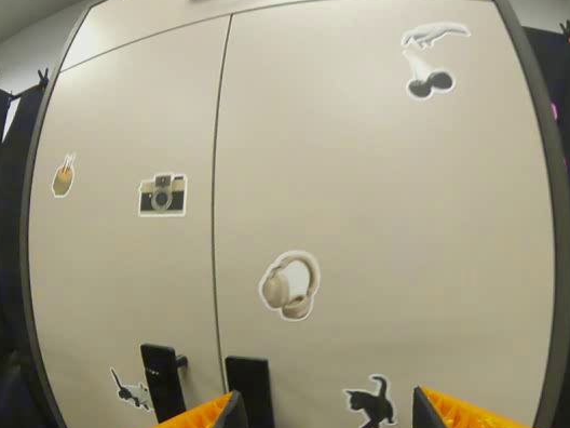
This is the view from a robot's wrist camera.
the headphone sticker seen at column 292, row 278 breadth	4.4cm.
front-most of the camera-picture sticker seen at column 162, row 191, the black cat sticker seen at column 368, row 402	The black cat sticker.
